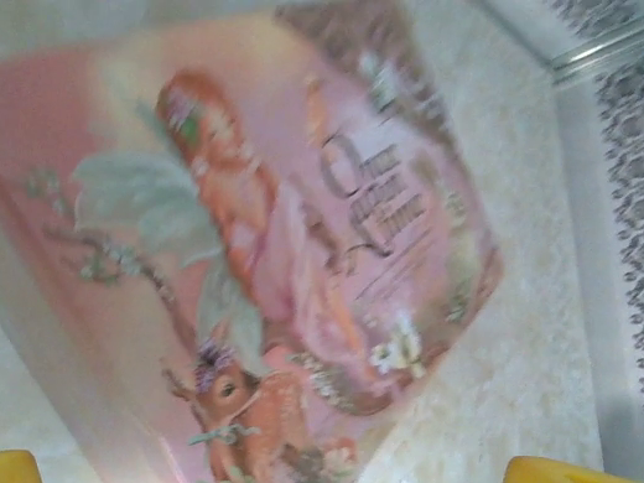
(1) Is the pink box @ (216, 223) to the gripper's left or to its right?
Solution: left
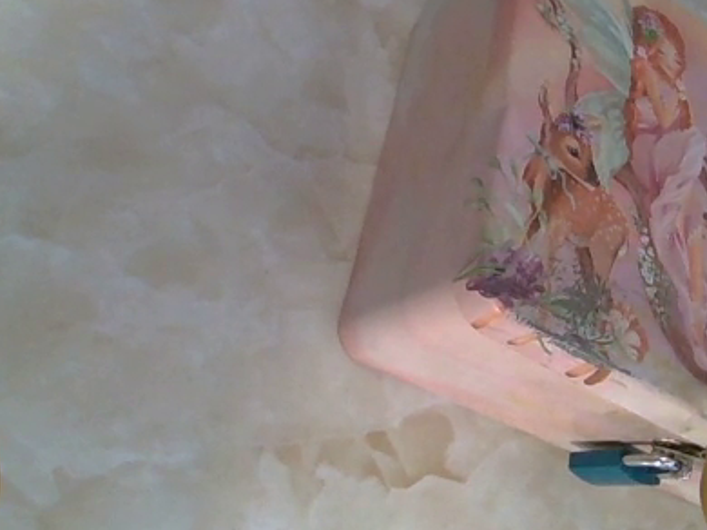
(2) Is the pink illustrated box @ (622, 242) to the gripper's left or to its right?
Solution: right
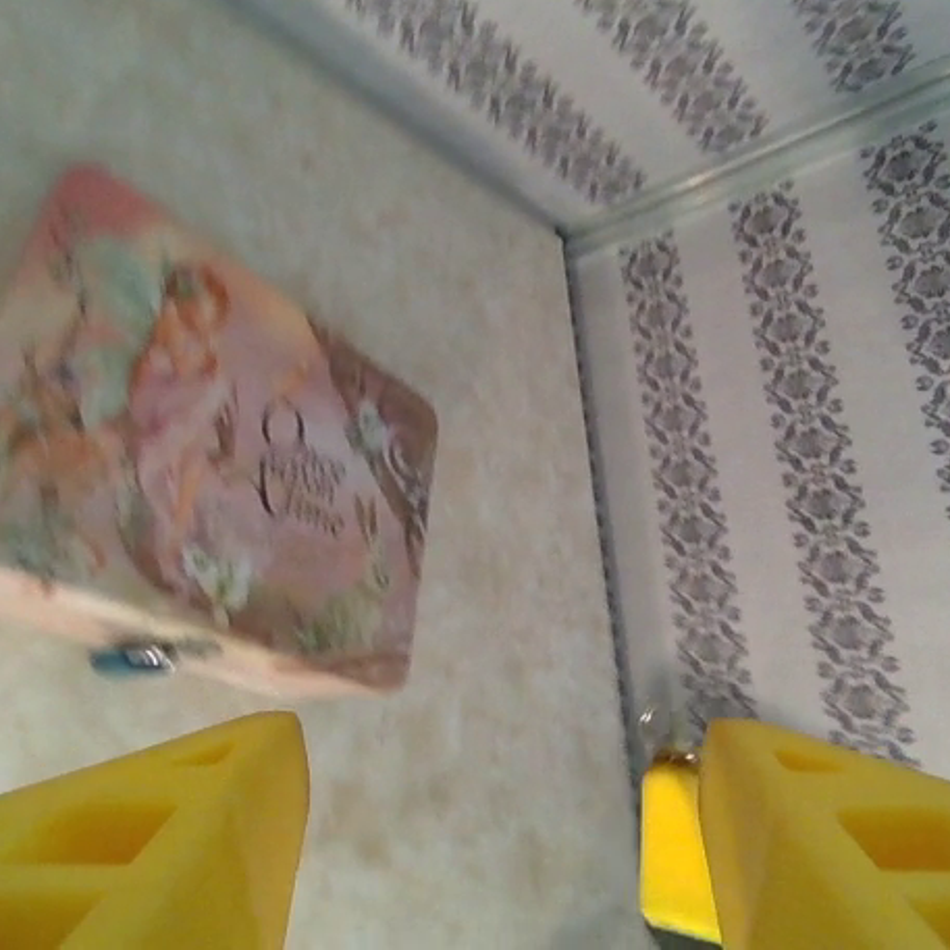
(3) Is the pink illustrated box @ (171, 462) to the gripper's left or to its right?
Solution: left
